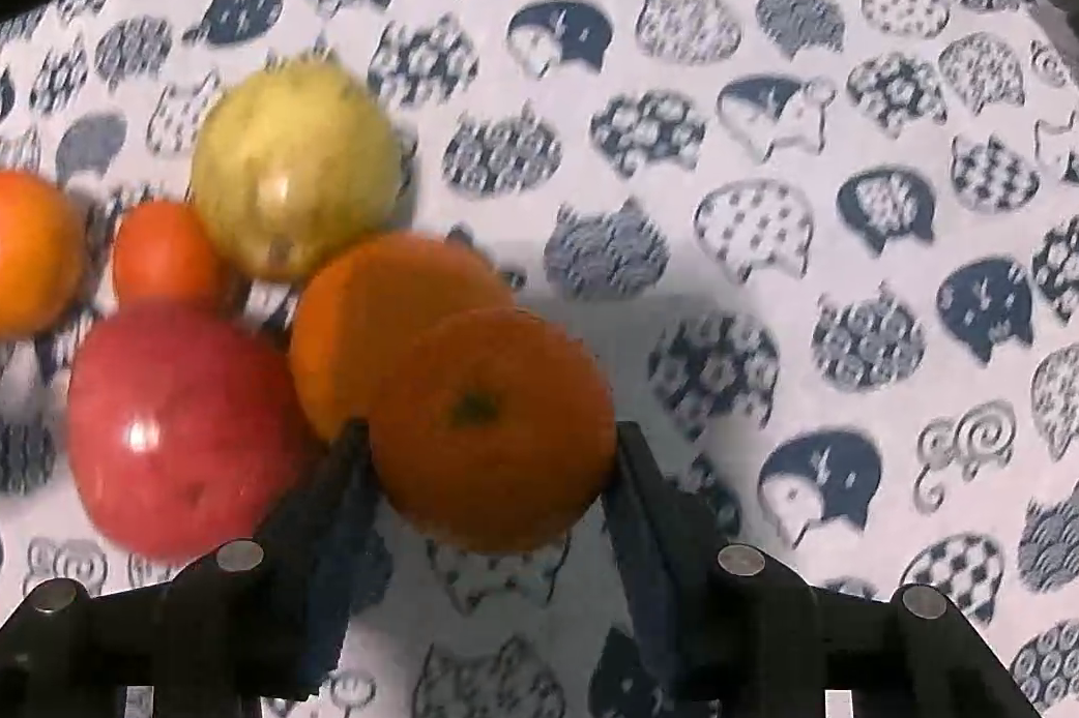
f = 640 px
If the yellow fruit at column 295, row 172 tows the smooth round orange fruit at column 491, row 429 behind it, which way is the pair heading in the image, right or left? Answer in JSON.
Answer:
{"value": "left"}
Would the smooth round orange fruit at column 491, row 429 need a longer hook than the yellow fruit at column 295, row 172 to pull it in to the camera? Answer in JSON.
Answer:
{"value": "no"}
If the robot pushed the smooth round orange fruit at column 491, row 429 sideways toward the yellow fruit at column 295, row 172, would it push to the left or right, as seen by the camera? Answer in JSON.
Answer:
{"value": "left"}
Scanning the photo from top to bottom, do you reach the yellow fruit at column 295, row 172 after the smooth round orange fruit at column 491, row 429? Answer in JSON.
Answer:
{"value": "no"}
If the camera's view of one object were obstructed by the other after lining them up, which would be getting obstructed, the smooth round orange fruit at column 491, row 429 or the yellow fruit at column 295, row 172? Answer in JSON.
Answer:
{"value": "the yellow fruit"}
